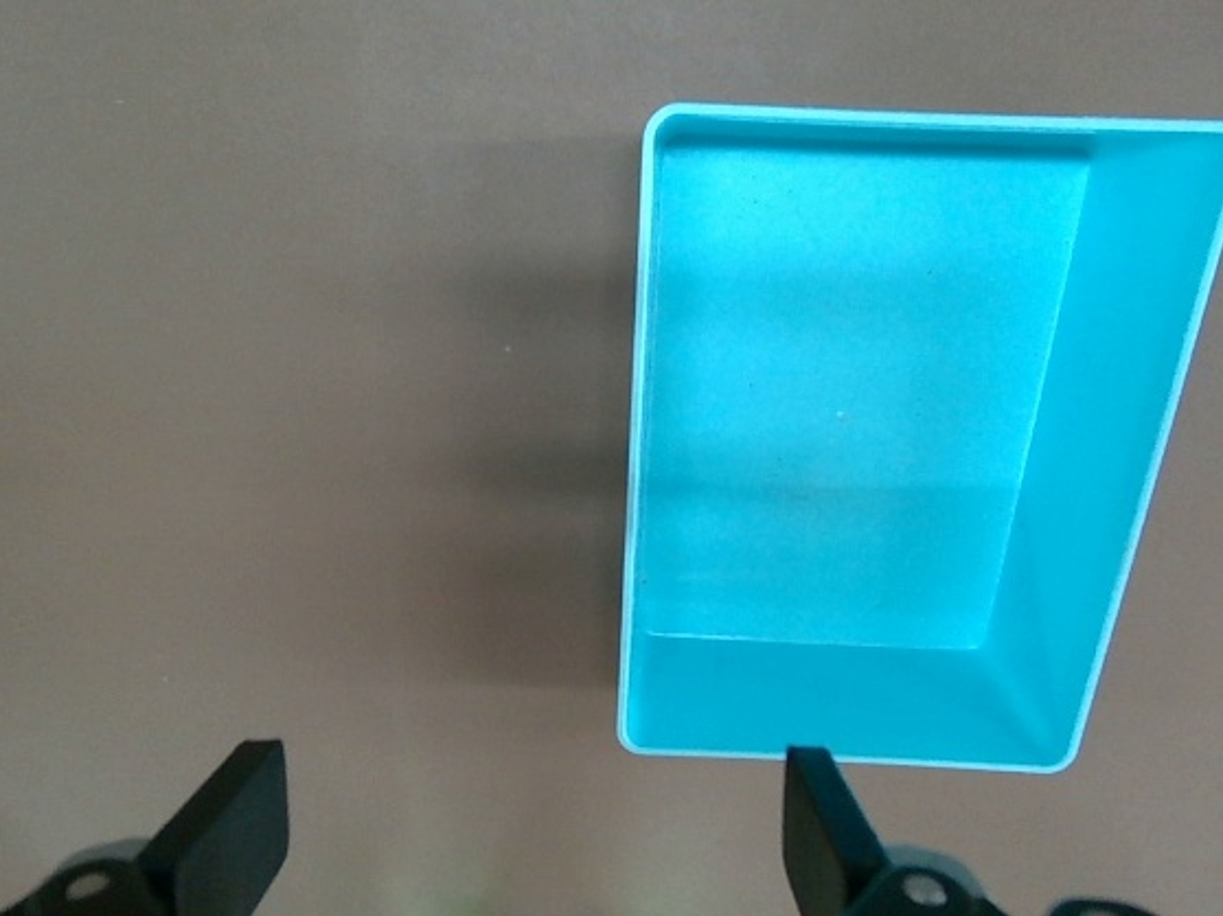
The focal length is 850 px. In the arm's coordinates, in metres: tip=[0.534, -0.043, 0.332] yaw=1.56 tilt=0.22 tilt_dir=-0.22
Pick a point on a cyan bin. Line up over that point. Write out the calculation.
Cyan bin: at (1132, 432)
Spot straight below the gripper: (600, 373)
Offset right in the picture ~ 0.250 m
Offset up in the picture ~ -0.007 m
Picture right, in the arm's axes = (cos(yaw), sin(yaw)) = (cos(1.56), sin(1.56)) = (0.011, 1.000)
Picture up, in the arm's axes = (-sin(yaw), cos(yaw)) = (-1.000, 0.011)
Move = offset right * picture right + offset up * picture up = 0.250 * (0.011, 1.000) + (-0.007) * (-1.000, 0.011) = (0.010, 0.250) m
Target = tip + move = (0.534, -0.043) + (0.010, 0.250) = (0.544, 0.207) m
Length of the move = sqrt(0.010**2 + 0.250**2) = 0.250 m
Lined up already (within 0.02 m)? 0.250 >= 0.02, so no
